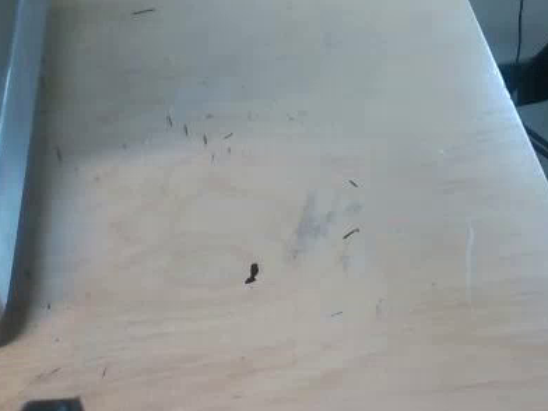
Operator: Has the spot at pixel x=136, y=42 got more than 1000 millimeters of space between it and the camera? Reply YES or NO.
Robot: NO
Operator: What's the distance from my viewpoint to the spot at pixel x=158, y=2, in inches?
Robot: About 24.6 inches
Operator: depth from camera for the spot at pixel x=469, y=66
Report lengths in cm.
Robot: About 52.2 centimeters
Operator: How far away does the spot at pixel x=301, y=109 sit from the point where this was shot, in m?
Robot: About 0.520 meters
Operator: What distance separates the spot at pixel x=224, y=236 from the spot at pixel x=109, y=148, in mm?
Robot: About 109 millimeters
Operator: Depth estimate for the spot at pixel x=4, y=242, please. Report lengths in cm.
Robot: About 43.7 centimeters
